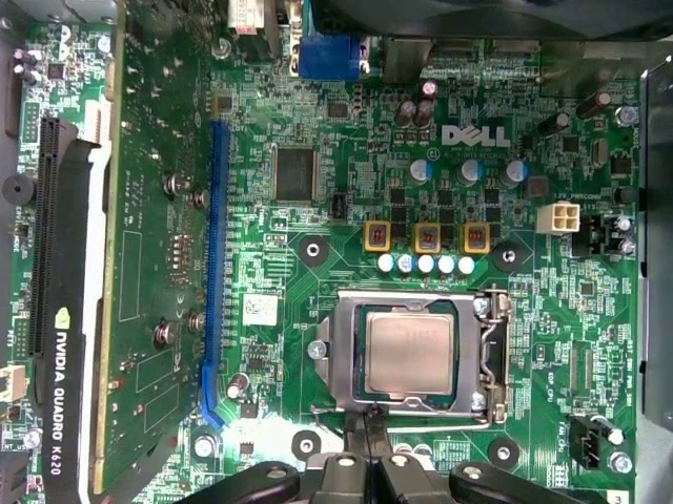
The span of the cpu from edge to edge is 3.2 cm.
Between the graphics card and the green motherboard, the one lying at greater depth is the green motherboard.
In camera coordinates, the cpu has a depth of 15.5 cm.
